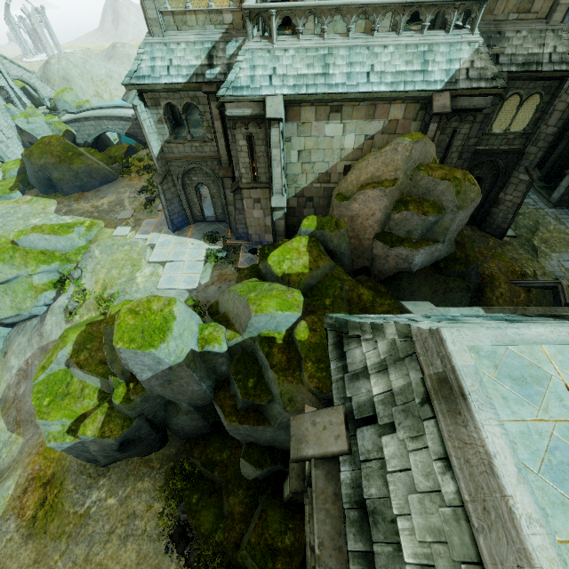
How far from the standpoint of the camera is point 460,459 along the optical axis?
3150 mm

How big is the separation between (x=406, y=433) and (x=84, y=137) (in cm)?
4702

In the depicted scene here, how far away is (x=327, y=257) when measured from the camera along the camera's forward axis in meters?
12.1

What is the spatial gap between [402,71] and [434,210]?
579 cm

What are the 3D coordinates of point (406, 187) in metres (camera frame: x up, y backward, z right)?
(4.18, -12.22, 5.25)

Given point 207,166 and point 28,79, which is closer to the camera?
point 207,166

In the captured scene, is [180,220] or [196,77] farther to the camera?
[180,220]

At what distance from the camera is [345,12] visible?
35.7 ft

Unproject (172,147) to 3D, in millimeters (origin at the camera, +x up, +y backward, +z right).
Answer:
(7725, -16000, -6325)

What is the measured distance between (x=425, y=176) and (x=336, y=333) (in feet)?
31.1

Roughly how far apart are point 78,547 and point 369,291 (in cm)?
1605

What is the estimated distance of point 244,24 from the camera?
12.9m

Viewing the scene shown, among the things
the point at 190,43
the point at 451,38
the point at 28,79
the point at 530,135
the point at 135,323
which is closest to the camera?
the point at 135,323

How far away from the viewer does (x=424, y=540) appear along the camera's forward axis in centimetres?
312

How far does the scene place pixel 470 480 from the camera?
3.00 meters

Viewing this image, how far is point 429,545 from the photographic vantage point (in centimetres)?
308

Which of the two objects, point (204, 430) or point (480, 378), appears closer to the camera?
point (480, 378)

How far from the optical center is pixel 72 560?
11578 mm

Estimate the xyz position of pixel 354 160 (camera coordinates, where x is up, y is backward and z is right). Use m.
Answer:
(6.22, -14.27, 3.50)

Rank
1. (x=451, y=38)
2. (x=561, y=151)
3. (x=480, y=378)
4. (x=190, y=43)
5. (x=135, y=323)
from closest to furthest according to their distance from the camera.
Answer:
1. (x=480, y=378)
2. (x=135, y=323)
3. (x=451, y=38)
4. (x=190, y=43)
5. (x=561, y=151)

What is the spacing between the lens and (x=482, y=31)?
1279 centimetres

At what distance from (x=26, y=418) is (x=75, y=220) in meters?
13.9

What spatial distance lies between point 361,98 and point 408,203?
15.9ft
